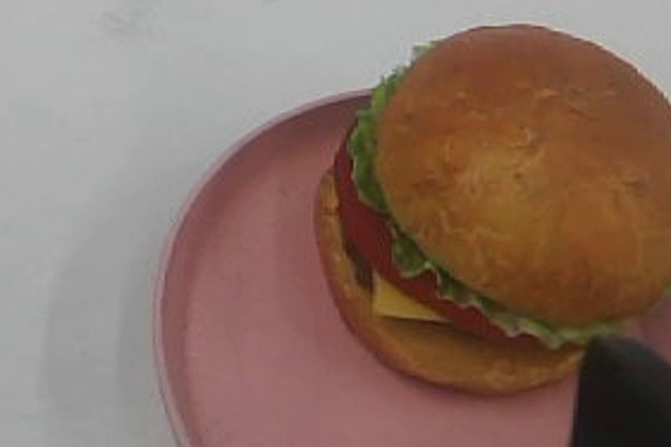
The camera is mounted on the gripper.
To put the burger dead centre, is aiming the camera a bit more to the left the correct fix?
no

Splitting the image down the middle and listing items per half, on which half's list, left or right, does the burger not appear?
left

